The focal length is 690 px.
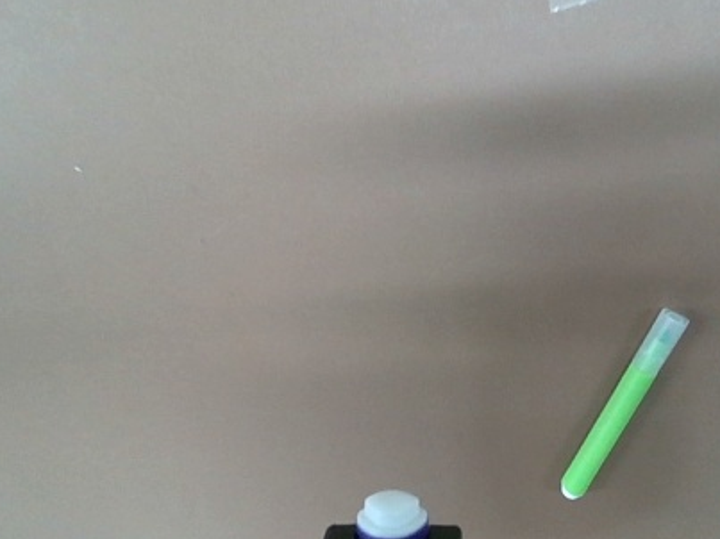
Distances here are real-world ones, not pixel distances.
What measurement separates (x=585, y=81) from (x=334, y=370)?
221 mm

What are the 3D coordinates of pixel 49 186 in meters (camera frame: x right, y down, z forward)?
(-0.186, -0.050, 0.441)

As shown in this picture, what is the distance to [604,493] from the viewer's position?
398 mm

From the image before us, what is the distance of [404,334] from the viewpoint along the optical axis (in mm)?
402

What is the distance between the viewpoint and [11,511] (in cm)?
58.3

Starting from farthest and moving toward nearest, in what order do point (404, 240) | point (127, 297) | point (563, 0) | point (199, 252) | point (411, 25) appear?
point (127, 297), point (199, 252), point (404, 240), point (411, 25), point (563, 0)

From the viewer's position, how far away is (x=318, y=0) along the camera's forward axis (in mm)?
345

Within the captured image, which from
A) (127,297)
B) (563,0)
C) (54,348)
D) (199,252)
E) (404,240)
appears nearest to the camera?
(563,0)

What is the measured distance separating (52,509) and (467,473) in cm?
34.6

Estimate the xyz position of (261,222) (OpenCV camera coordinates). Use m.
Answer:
(-0.055, -0.027, 0.404)

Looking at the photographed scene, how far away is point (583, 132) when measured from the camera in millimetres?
329

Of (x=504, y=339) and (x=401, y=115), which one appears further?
(x=504, y=339)

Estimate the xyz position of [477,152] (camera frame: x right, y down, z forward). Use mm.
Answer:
(60, -59, 349)

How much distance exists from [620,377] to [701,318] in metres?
0.054

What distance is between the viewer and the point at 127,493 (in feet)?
1.740

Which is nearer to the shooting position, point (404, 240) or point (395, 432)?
point (404, 240)

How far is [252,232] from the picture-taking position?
40.9 centimetres

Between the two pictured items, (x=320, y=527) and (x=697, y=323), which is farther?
(x=320, y=527)

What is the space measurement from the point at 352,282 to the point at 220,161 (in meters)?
0.099

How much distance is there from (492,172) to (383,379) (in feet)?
0.474

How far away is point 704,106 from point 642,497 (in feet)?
0.748

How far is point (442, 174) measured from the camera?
0.360 meters

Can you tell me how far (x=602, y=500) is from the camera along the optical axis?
1.312 ft
